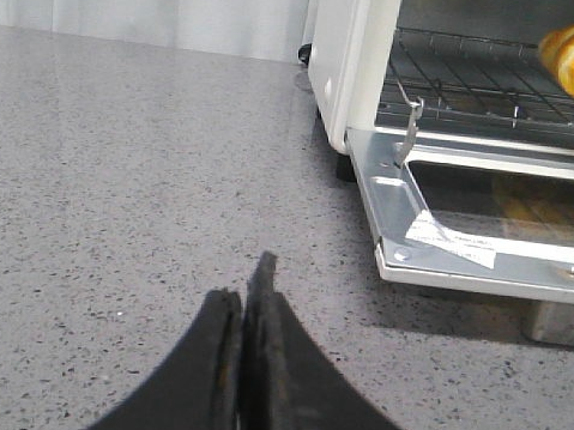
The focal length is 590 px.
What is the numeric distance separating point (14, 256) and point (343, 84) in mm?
220

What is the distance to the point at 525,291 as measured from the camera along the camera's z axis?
252 mm

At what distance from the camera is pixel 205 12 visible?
72.2 cm

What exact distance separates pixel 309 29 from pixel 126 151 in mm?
402

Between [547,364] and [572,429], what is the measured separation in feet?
0.12

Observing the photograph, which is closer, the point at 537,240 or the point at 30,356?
the point at 30,356

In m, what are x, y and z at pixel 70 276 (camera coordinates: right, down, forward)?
(-0.099, 0.028, 0.264)

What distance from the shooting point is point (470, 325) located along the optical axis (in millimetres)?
277

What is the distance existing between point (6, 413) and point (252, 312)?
0.396ft

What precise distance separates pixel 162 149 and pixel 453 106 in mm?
244

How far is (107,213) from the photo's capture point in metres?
0.32

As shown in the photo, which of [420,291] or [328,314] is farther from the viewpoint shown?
[420,291]

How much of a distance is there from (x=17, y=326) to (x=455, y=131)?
29.7cm

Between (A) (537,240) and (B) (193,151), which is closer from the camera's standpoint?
(A) (537,240)

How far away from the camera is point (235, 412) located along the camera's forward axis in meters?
0.09

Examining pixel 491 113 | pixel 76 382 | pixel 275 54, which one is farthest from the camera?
pixel 275 54

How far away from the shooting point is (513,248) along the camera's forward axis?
0.28 meters

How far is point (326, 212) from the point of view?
0.36m

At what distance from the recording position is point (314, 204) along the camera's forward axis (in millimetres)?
371

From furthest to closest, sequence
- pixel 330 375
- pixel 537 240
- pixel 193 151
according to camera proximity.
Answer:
1. pixel 193 151
2. pixel 537 240
3. pixel 330 375

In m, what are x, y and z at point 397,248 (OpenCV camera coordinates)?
(0.047, 0.014, 0.255)

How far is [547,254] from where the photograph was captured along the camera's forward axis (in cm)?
27.7

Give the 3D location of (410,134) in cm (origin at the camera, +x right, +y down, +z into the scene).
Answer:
(6.9, -4.5, 33.5)
